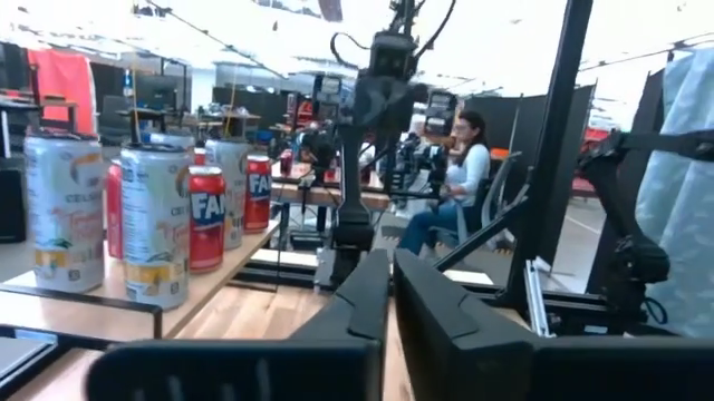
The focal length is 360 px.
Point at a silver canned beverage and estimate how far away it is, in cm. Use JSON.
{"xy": [154, 163], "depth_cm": 31.0}
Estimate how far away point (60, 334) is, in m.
0.299
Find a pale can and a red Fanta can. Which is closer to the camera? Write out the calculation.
Pale can: at (227, 150), depth ~ 48.3 cm
Red Fanta can: at (113, 237), depth ~ 42.6 cm
Depths: 42.6 < 48.3
Closer to the camera: red Fanta can
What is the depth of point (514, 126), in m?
4.746
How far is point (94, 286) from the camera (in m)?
0.371
